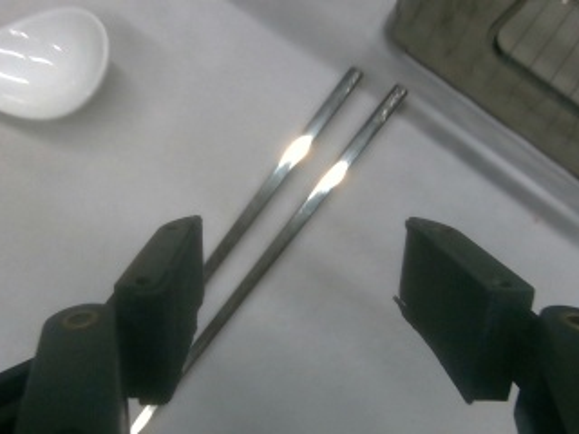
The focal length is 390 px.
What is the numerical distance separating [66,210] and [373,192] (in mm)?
122

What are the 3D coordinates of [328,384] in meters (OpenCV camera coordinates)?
(0.015, 0.065, 0.153)

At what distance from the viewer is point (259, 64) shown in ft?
0.532

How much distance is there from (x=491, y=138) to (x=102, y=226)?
0.532 feet

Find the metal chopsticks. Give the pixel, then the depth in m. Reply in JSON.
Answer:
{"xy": [301, 216], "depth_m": 0.157}

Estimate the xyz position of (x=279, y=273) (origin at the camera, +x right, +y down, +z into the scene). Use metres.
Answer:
(-0.004, 0.022, 0.155)

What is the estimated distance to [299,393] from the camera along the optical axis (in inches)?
5.95

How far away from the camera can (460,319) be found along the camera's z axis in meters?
0.078

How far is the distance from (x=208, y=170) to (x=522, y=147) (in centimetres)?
13.0

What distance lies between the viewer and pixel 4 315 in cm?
14.3

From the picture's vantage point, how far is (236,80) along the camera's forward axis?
0.161 meters

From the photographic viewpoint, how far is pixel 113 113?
154 millimetres

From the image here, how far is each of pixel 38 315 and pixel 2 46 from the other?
0.341ft

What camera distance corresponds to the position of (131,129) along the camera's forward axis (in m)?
0.155

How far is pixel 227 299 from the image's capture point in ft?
0.498
